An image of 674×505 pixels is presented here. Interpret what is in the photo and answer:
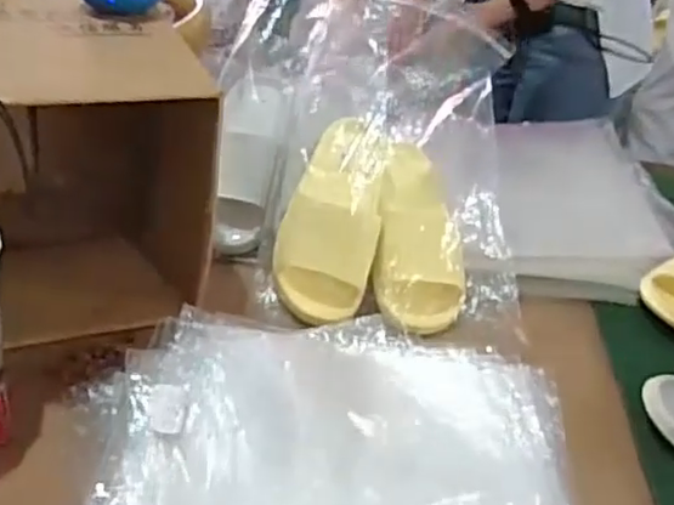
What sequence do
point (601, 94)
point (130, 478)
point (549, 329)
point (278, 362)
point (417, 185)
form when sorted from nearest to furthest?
1. point (130, 478)
2. point (278, 362)
3. point (549, 329)
4. point (417, 185)
5. point (601, 94)

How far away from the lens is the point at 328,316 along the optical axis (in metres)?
0.81

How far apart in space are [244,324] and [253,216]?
25.9 centimetres

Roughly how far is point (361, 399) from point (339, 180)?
0.26 meters

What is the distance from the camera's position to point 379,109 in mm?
829

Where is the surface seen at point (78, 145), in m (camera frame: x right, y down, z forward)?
(-0.305, -0.127, 0.904)

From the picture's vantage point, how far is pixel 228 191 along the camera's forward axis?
2.968 ft

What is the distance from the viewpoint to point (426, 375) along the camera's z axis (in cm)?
67.0

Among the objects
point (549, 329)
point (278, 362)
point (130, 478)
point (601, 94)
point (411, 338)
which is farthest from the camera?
point (601, 94)

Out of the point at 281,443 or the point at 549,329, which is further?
the point at 549,329

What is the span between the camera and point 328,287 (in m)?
0.81

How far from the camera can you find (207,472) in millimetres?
551

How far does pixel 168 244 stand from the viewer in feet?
2.71

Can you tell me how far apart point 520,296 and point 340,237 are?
0.21 metres

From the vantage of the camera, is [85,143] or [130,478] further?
[85,143]

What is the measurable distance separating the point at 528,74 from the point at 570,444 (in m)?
0.98

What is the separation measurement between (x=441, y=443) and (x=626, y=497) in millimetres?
185

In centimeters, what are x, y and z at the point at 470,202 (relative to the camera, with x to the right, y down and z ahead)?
(14.9, -5.6, 85.9)

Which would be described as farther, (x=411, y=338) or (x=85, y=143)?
(x=85, y=143)

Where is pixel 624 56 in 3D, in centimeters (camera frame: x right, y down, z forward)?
(55.0, -37.5, 146.8)

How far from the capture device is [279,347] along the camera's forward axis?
0.66 meters

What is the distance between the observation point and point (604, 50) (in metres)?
1.48

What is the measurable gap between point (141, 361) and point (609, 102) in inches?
48.04
